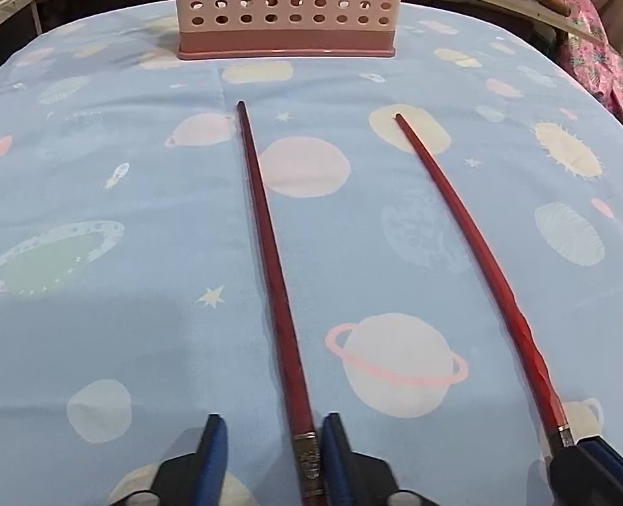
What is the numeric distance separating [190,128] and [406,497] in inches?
8.53

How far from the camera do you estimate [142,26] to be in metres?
0.366

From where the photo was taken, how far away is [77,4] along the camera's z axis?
0.544 meters

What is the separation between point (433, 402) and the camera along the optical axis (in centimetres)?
13.3

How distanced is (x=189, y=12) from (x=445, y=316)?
28.7cm

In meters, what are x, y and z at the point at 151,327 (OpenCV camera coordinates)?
(-0.059, 0.027, 0.141)

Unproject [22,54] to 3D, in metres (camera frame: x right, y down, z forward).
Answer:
(-0.316, -0.246, 0.344)

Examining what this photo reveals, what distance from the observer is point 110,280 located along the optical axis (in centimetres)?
15.3

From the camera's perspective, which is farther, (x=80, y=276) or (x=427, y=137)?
(x=427, y=137)

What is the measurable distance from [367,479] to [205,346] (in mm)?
77

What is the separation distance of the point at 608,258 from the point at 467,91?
0.568 feet

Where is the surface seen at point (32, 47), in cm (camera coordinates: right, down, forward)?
(-31.5, -26.2, 35.8)

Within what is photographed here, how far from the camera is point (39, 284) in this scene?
0.148 m

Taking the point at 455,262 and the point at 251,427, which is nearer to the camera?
the point at 251,427

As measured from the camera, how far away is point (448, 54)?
0.357 meters

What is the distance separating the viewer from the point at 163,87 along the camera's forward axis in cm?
26.1

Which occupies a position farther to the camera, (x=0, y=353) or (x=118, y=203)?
(x=118, y=203)

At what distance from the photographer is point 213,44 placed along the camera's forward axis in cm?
29.7

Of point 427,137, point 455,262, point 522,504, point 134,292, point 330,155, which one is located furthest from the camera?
point 427,137

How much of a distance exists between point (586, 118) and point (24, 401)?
47.3 centimetres

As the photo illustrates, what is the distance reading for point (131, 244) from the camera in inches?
6.54

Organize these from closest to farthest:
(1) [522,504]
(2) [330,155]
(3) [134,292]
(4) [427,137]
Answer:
(1) [522,504], (3) [134,292], (2) [330,155], (4) [427,137]

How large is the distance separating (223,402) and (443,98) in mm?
261
